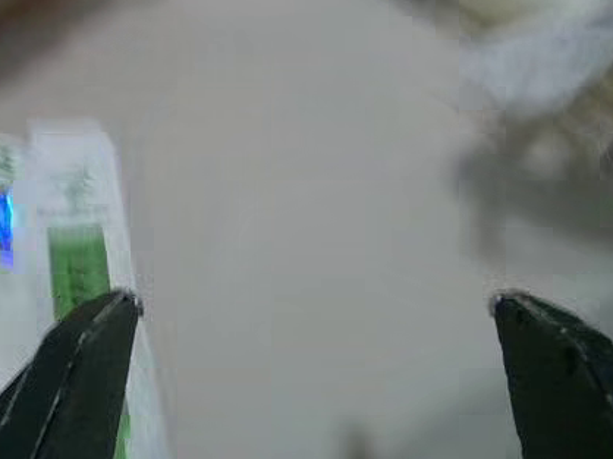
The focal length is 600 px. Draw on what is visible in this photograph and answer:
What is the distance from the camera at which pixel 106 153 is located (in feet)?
0.731

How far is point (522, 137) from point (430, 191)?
0.266ft

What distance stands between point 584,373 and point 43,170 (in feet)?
0.612

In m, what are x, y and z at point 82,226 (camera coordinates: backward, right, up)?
(-0.199, -0.076, 0.001)

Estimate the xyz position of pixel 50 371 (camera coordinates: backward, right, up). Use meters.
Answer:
(-0.076, -0.034, -0.019)

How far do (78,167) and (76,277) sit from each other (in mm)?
52

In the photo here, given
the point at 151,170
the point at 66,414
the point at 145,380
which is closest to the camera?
the point at 66,414

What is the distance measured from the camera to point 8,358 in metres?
0.156

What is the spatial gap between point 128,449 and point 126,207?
0.107 m

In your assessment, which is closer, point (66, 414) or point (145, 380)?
point (66, 414)

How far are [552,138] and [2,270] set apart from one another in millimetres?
270

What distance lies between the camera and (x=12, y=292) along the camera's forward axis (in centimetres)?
17.1

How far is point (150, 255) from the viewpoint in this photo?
21.4cm

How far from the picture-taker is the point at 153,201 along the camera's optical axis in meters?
0.236

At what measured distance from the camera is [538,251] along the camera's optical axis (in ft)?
0.831

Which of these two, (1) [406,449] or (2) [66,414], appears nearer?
(2) [66,414]

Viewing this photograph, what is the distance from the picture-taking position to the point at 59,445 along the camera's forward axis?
70mm

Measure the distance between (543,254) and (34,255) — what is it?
19.7cm

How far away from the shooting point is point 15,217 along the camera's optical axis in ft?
0.619

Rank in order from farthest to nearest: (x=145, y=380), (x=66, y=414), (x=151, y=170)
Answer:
(x=151, y=170) → (x=145, y=380) → (x=66, y=414)

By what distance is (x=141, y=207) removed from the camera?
0.233 metres

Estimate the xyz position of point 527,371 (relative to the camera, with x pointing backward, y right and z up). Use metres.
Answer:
(-0.098, 0.036, -0.023)

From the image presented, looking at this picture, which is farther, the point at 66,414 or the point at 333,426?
the point at 333,426
